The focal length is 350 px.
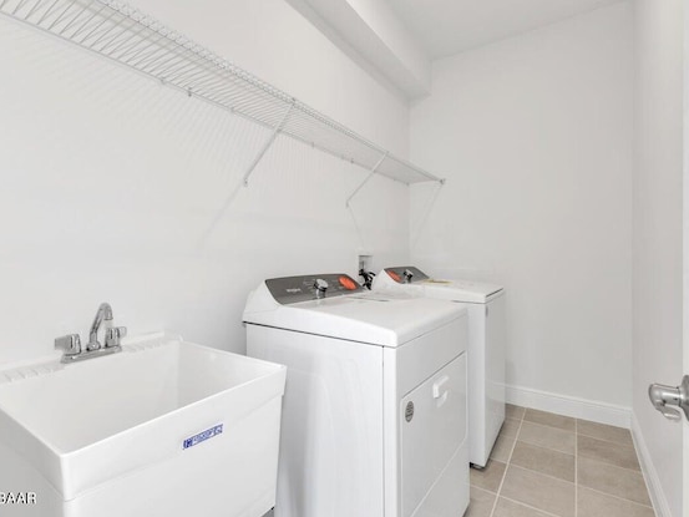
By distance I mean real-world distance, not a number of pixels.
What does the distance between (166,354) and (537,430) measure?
8.01 feet

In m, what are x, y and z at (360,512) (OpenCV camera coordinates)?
(0.05, 0.82, 1.14)

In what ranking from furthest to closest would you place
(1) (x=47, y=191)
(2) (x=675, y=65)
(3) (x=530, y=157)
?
(3) (x=530, y=157)
(2) (x=675, y=65)
(1) (x=47, y=191)

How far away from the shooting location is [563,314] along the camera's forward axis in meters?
2.63

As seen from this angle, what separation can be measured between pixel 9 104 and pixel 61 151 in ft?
0.50

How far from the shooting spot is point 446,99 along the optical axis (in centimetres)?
304

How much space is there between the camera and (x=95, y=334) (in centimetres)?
103

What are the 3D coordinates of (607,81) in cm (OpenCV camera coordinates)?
(180, -122, 246)

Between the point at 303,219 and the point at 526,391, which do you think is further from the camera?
the point at 526,391

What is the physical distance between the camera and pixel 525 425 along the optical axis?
250cm

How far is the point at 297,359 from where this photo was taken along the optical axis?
1.29 metres

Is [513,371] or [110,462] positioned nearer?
[110,462]

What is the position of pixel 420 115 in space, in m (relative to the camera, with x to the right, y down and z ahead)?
(0.68, -1.29, 3.18)

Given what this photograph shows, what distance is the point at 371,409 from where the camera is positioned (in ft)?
3.66

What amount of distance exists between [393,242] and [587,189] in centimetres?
142

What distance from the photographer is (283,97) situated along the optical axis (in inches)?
50.3

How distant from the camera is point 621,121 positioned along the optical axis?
7.97 feet

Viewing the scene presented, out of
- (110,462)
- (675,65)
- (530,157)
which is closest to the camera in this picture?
(110,462)

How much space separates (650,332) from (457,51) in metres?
2.47

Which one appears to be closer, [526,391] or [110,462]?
[110,462]

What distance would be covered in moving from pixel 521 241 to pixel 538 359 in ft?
2.98

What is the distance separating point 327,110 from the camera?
2.11m

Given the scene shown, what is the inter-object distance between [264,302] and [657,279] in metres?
1.78
